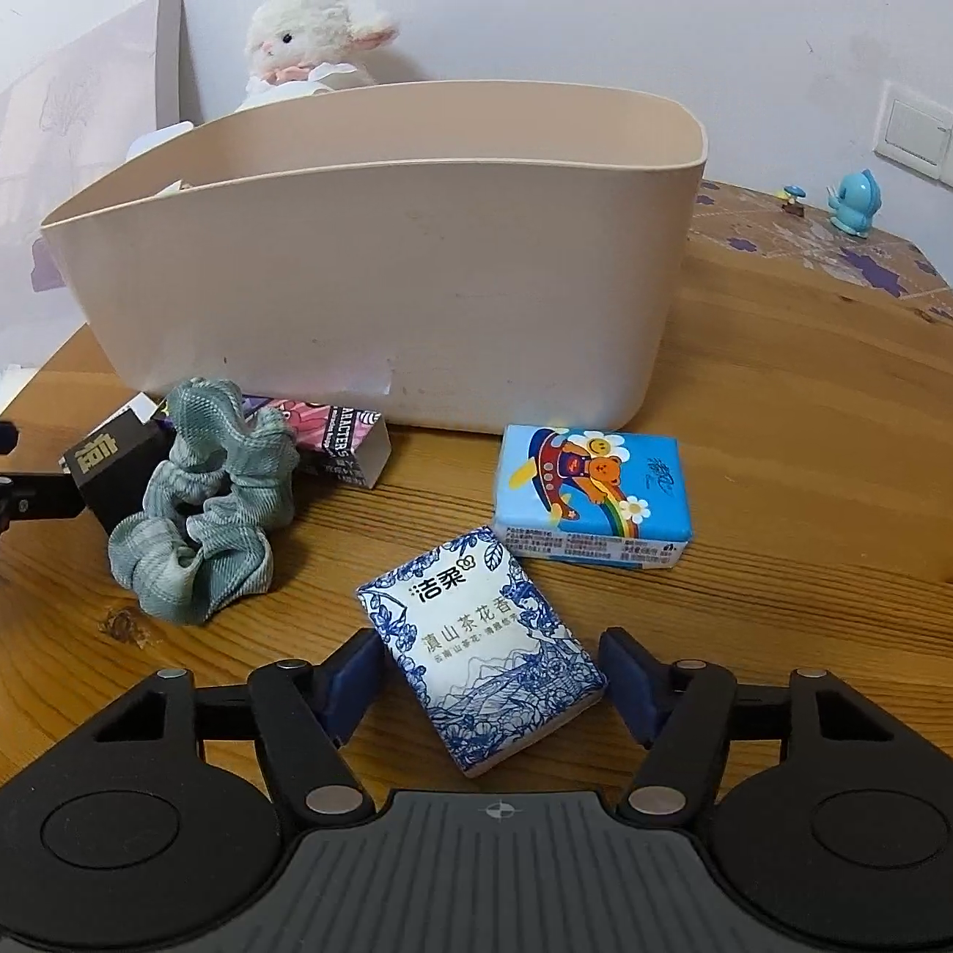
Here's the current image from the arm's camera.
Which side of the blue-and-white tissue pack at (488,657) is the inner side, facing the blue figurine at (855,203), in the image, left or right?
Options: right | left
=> right
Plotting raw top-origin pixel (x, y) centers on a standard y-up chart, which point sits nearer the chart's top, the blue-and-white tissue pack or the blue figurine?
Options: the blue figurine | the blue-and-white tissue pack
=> the blue-and-white tissue pack
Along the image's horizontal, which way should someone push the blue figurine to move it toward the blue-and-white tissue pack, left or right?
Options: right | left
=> left
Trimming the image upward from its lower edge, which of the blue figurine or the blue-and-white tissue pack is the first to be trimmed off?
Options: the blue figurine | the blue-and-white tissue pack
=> the blue-and-white tissue pack
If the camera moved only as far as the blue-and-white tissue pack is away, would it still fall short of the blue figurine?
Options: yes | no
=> yes
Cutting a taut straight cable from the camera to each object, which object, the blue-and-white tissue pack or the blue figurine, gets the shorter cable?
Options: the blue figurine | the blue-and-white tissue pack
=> the blue-and-white tissue pack
